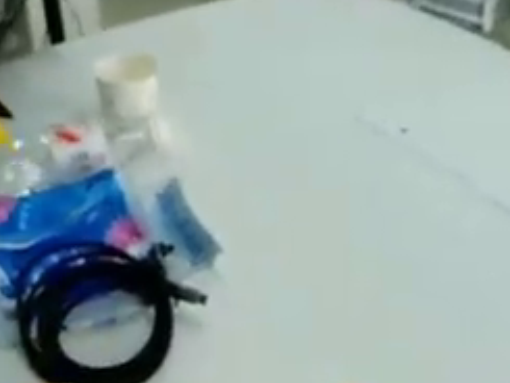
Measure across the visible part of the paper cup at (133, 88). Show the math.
Real size: about 5.7 cm
Endpoints: (98, 92), (156, 86)
Size in pixels = sqrt((156 - 98)^2 + (92 - 86)^2) = 58 px
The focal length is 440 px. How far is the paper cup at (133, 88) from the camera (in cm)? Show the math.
Distance from the camera = focal length * real size / size in pixels = 440 * 5.7 / 58 = 43.2 cm
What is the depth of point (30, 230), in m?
0.33
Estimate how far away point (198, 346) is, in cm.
28.7
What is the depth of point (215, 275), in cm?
33.5
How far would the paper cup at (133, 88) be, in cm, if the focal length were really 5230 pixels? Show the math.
Distance from the camera = focal length * real size / size in pixels = 5230 * 5.7 / 58 = 514.0 cm
